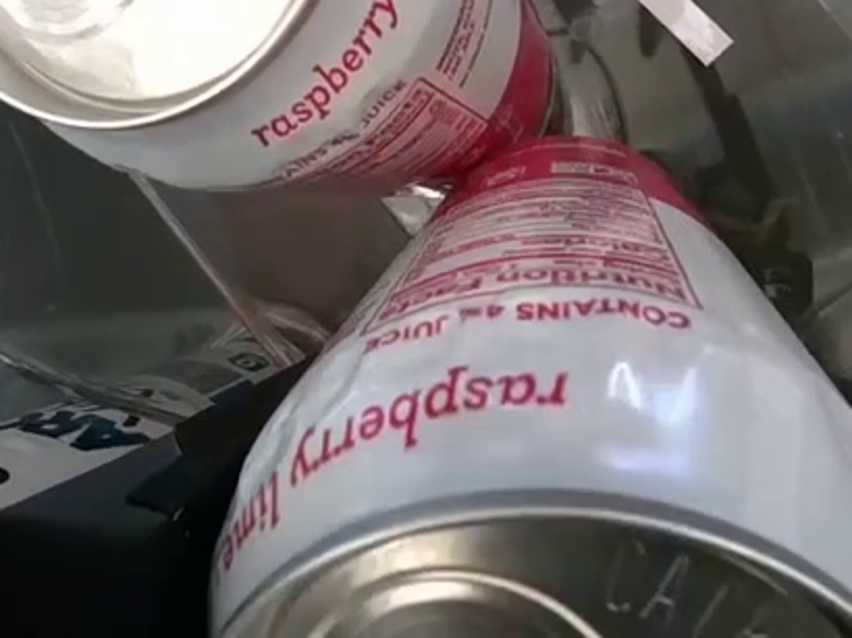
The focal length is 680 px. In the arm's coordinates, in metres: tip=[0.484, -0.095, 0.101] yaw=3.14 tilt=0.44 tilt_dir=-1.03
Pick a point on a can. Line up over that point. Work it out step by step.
Can: pixel (568, 458)
Where the gripper would land: (557, 389)
Error right in the picture ≈ 0.010 m
Error up in the picture ≈ 0.004 m
Picture right, in the arm's axes = (cos(yaw), sin(yaw)) = (cos(3.14), sin(3.14)) = (-1.000, 0.002)
Picture up, in the arm's axes = (-sin(yaw), cos(yaw)) = (-0.002, -1.000)
Move = error right · picture right + error up · picture up = 0.010 · (-1.000, 0.002) + 0.004 · (-0.002, -1.000) = (-0.010, -0.004) m
Goal = tip + move = (0.484, -0.095) + (-0.010, -0.004) = (0.474, -0.099) m
Length of the move = √((-0.010)² + (-0.004)²) = 0.011 m
Lined up already (within 0.02 m)? 0.011 < 0.02, so yes
